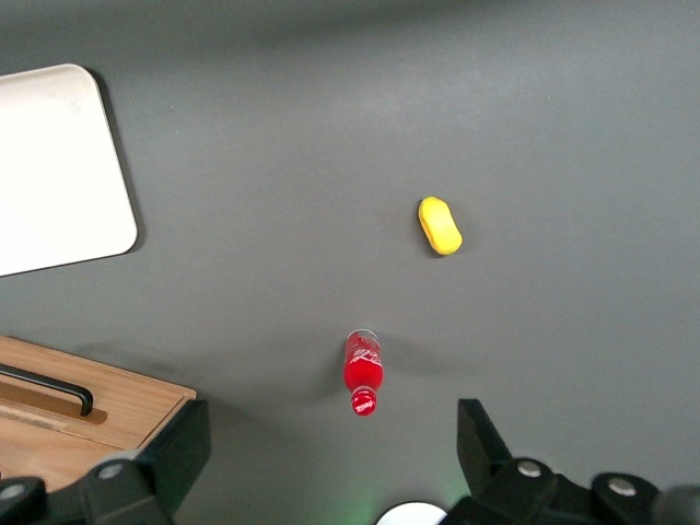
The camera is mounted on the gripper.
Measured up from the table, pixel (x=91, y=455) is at 183 mm.
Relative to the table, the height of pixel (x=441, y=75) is 0 mm.
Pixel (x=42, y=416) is 157 mm above the table.
